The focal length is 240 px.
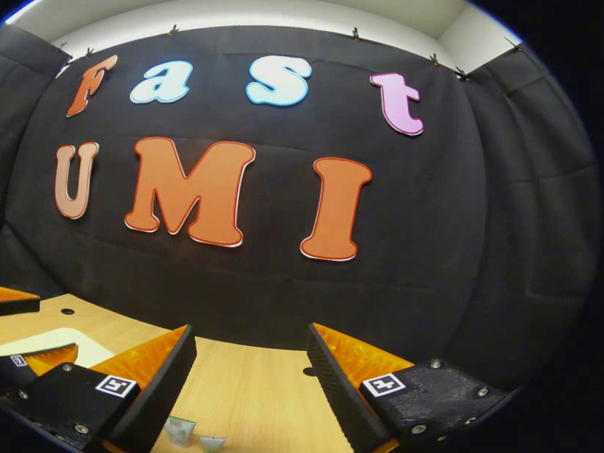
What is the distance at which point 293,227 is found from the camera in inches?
23.73

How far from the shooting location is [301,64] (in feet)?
1.963

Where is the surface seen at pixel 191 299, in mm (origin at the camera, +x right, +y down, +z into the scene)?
(-307, 243, 596)

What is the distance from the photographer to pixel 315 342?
0.131 meters

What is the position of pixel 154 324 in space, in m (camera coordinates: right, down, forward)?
(-0.452, 0.367, 0.596)

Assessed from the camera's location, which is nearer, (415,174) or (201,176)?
(201,176)

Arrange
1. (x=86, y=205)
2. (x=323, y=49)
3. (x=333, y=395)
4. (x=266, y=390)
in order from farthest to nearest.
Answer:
(x=323, y=49)
(x=86, y=205)
(x=266, y=390)
(x=333, y=395)

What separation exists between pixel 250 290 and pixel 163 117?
0.638 meters

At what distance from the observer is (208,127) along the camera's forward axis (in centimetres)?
57.2

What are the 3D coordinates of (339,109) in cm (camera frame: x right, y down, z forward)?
(12.7, -37.9, 60.7)

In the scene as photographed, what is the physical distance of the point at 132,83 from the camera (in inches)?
21.11

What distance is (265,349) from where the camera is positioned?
2.113 feet

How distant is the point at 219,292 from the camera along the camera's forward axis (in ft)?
1.970

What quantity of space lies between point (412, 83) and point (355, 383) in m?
0.934

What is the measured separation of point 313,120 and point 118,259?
74.3cm

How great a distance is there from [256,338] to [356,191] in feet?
1.816

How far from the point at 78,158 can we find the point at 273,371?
0.993 meters

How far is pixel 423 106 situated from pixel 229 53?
2.262 feet

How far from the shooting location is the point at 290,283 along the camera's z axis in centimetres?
61.4

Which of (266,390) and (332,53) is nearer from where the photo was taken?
(266,390)

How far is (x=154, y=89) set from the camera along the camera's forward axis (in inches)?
21.75

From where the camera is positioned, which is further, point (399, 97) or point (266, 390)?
point (399, 97)

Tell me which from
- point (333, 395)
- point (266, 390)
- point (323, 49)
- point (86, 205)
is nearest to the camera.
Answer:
point (333, 395)
